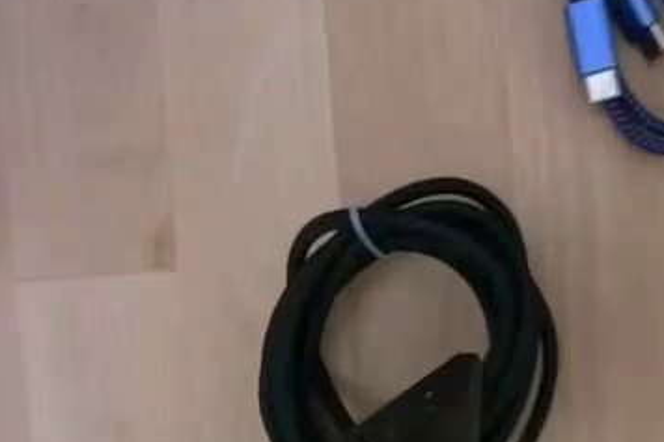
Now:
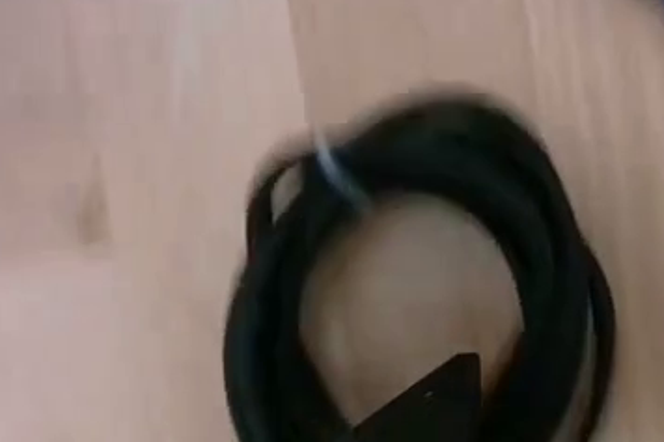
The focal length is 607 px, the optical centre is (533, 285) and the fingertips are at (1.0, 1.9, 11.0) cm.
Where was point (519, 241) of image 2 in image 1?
[490, 293]
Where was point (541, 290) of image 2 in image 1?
[504, 329]
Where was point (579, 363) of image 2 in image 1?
[531, 383]
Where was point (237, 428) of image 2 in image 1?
[270, 422]
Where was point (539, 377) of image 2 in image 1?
[498, 392]
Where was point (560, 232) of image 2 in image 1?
[521, 287]
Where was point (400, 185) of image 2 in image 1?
[404, 249]
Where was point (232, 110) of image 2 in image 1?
[281, 178]
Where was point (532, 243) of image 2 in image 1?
[499, 295]
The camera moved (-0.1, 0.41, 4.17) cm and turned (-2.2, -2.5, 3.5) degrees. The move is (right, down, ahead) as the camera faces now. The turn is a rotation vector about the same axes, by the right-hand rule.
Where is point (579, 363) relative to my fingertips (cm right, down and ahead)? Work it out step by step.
Match in image 1: (531, 383)
Lens distortion: small
With the camera's turn undone = (531, 383) rotated by (2.2, 2.5, -3.5) degrees = (563, 358)
Parallax in x = 563 − 579 = -16 px
Pixels from centre = 563 − 533 = 30 px
Depth = (focal length × move right − pixels from centre × move ahead) ÷ parallax = (607 × (-0.1) − 30 × 4.17) ÷ (-16) = (-60.7 − 125.1) ÷ (-16) = -185.8 ÷ (-16) = 11.6 cm
Right of the camera = (x − centre x) × depth ÷ focal length = (579 − 533) × 11.6 ÷ 607 = 0.9 cm
Down from the camera = (y − centre y) × depth ÷ focal length = (363 − 285) × 11.6 ÷ 607 = 1.5 cm
Offset = (right, down, depth) − fingertips = (0.9, 1.5, 11.6) − (1.0, 1.9, 11.0) = (-0.1, -0.4, 0.6) cm
Between the fingers? maybe
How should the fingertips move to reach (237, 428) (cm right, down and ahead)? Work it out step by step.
Match in image 1: (270, 422)
Lens distortion: small
With the camera's turn undone = (270, 422) rotated by (2.2, 2.5, -3.5) degrees = (311, 410)
Parallax in x = 311 − 237 = 74 px
Pixels from centre = 311 − 533 = -222 px
Depth = (focal length × move right − pixels from centre × move ahead) ÷ parallax = (607 × (-0.1) − (-222) × 4.17) ÷ 74 = (-60.7 − (-925.74)) ÷ 74 = 865.04 ÷ 74 = 11.7 cm
Right of the camera = (x − centre x) × depth ÷ focal length = (237 − 533) × 11.7 ÷ 607 = -5.7 cm
Down from the camera = (y − centre y) × depth ÷ focal length = (428 − 285) × 11.7 ÷ 607 = 2.8 cm
Offset = (right, down, depth) − fingertips = (-5.7, 2.8, 11.7) − (1.0, 1.9, 11.0) = (-6.7, 0.9, 0.7) cm
Between the fingers? no
